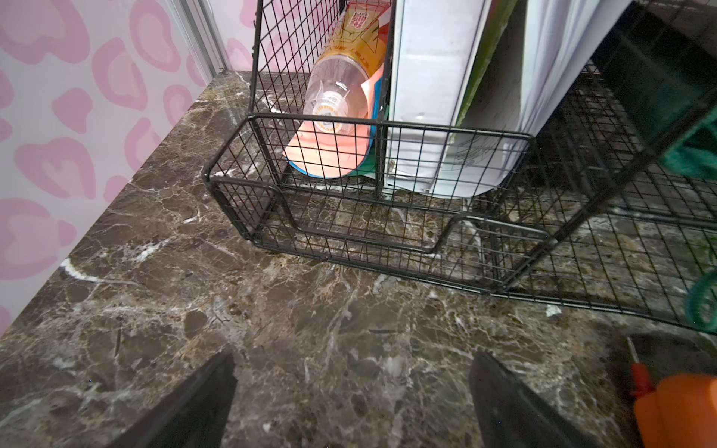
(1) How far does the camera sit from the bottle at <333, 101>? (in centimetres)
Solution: 21.9cm
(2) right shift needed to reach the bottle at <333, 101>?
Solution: no
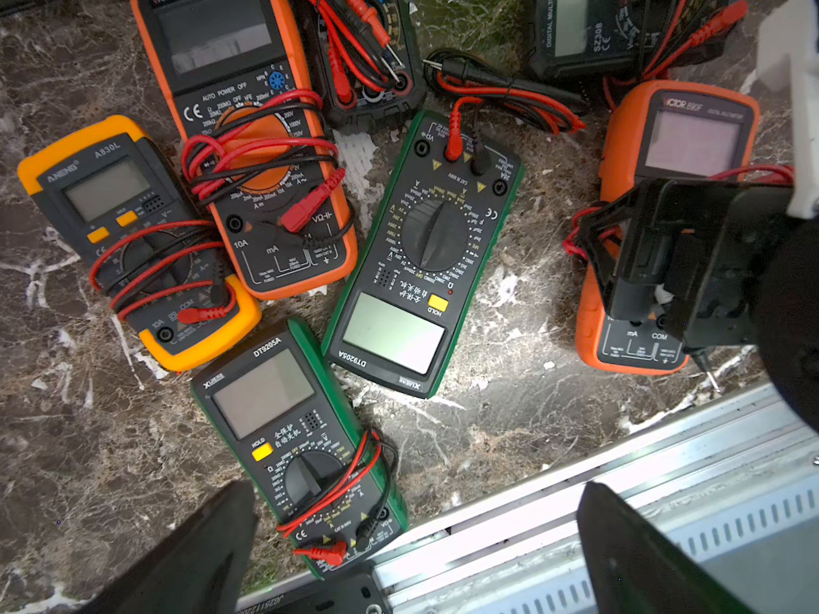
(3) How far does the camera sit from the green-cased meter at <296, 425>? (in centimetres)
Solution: 23.6cm
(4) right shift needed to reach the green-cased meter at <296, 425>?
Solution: no
